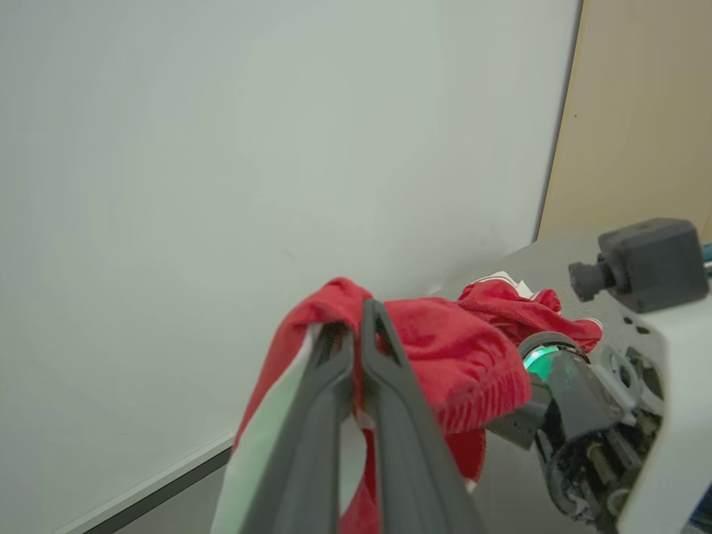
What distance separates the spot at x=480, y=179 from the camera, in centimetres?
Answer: It's roughly 123.2 cm from the lens.
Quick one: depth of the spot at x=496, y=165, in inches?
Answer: I'd say 50.9 in.
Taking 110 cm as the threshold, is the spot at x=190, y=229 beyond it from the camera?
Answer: nope
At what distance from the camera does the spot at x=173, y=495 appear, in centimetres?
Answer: The spot at x=173, y=495 sits about 66.7 cm away.
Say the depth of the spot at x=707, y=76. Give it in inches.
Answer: The depth is 44.6 in.
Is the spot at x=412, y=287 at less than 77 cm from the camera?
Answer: nope
